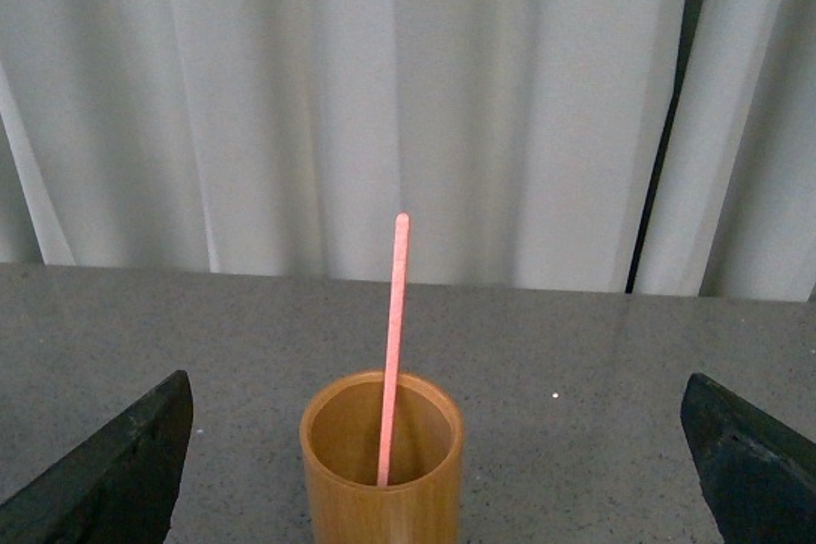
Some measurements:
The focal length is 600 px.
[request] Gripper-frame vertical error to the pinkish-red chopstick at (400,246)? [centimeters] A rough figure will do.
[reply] 8 down
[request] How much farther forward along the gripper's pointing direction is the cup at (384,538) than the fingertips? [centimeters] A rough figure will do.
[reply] 10
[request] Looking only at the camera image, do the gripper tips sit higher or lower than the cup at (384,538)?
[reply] higher
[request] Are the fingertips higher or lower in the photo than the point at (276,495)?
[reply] higher
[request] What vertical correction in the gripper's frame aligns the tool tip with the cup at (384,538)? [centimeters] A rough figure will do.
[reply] 18 down
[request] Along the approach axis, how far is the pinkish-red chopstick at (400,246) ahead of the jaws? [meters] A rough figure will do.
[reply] 0.19
